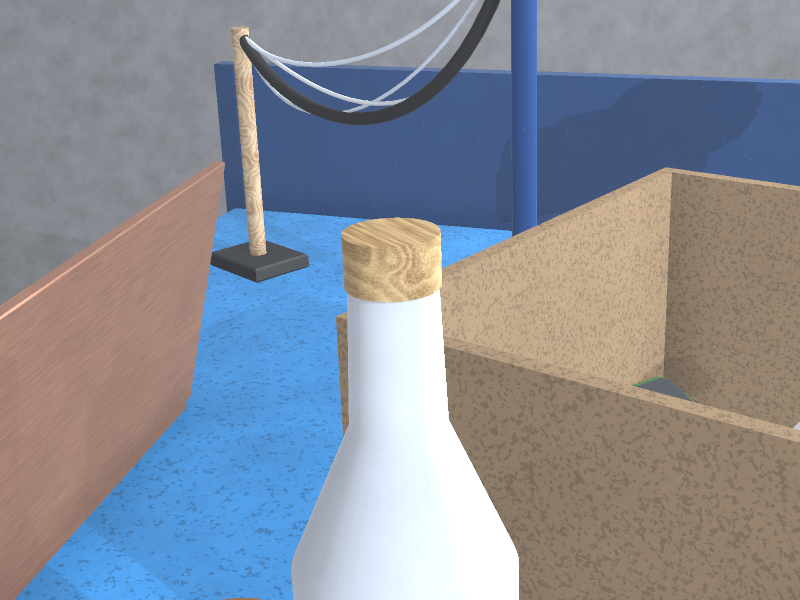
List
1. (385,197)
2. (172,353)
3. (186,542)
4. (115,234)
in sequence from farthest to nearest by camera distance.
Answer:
(385,197)
(172,353)
(186,542)
(115,234)

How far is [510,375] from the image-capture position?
0.476 meters

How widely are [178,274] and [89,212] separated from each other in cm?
253.8

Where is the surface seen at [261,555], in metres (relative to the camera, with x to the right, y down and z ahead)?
(-0.087, 0.160, 0.764)

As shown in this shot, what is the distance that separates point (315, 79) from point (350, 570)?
3.559 ft

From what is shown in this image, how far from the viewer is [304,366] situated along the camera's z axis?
104.0 cm

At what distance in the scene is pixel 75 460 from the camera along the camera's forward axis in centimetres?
76.3

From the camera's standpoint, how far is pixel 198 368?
41.12 inches

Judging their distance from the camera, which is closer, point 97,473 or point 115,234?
point 115,234

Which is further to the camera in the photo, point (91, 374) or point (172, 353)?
point (172, 353)

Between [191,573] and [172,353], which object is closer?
[191,573]

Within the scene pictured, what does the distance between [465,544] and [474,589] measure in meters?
0.014

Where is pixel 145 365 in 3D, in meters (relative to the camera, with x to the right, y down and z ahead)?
(-0.176, 0.045, 0.844)

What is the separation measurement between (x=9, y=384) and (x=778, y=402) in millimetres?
441

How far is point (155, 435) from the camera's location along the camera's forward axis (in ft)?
2.992

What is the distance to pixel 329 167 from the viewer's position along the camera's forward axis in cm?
143.8

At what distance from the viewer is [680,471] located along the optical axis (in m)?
0.438

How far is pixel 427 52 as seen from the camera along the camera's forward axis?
322.0cm

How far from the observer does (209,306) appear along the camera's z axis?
46.68 inches

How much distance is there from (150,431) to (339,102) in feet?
2.013

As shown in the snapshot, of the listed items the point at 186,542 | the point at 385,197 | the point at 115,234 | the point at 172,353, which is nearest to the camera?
the point at 115,234

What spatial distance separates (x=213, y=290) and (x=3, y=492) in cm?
57.2

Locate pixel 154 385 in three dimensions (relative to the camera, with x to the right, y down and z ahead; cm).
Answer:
(-17.6, 6.1, 87.5)
